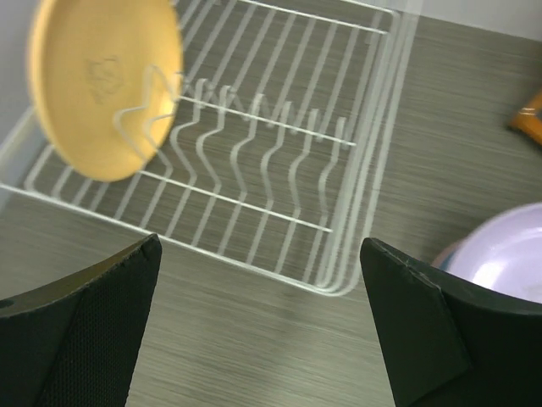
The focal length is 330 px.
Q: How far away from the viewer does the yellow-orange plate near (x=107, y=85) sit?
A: roughly 31.4 cm
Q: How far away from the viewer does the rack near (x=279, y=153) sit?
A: roughly 40.4 cm
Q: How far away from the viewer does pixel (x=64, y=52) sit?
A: roughly 26.2 cm
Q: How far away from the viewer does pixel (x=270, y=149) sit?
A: roughly 40.6 cm
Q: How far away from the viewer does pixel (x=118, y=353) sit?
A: roughly 10.6 cm
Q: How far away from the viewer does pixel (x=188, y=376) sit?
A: roughly 31.5 cm
